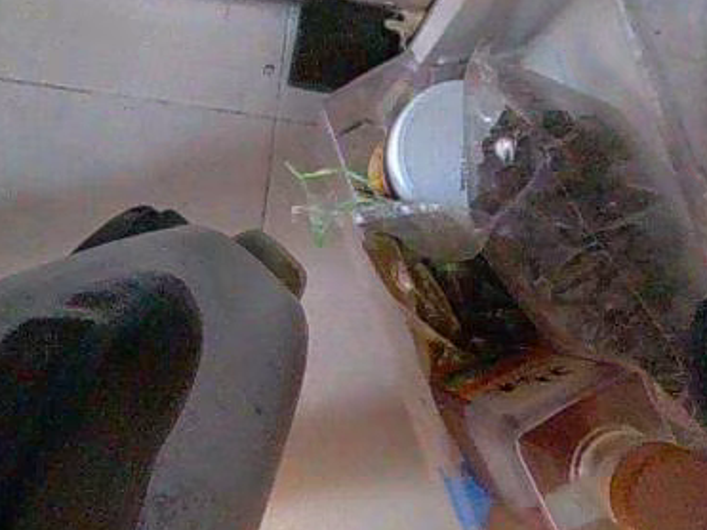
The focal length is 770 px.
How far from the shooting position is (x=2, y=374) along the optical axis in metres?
0.069

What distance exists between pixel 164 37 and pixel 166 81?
33mm

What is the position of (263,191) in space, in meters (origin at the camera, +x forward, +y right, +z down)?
(0.598, -0.069, -0.057)

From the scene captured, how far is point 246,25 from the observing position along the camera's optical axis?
585mm

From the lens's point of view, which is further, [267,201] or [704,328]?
[267,201]

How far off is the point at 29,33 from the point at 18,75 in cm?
3.2

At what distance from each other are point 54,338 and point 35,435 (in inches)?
0.47

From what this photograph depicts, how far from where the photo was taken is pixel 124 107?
1.930 feet

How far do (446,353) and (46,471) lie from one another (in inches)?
12.78

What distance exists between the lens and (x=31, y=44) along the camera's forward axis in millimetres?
579

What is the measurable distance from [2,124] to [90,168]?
0.232 feet

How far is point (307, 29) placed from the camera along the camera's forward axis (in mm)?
579

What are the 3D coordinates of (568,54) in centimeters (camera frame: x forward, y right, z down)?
(39.6, 11.3, -11.0)

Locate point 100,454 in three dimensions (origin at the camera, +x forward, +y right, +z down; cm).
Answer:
(7.6, -2.5, 1.8)

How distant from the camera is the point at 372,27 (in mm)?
574

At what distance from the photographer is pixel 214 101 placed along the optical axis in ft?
1.943

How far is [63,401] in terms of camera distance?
7.0 centimetres

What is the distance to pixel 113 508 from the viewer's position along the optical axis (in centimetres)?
8.4

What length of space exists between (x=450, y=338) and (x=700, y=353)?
0.279 m
